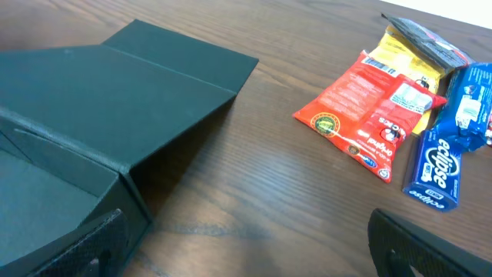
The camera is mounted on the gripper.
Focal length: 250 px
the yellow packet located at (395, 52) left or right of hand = right
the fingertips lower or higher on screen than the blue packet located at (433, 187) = lower
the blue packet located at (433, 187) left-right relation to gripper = right
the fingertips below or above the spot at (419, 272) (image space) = above
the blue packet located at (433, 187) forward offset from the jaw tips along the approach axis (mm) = 107
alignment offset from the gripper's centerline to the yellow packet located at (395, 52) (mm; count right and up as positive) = 195, 38
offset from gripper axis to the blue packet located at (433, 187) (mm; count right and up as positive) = 164, -57
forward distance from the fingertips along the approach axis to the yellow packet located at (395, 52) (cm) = 26.7
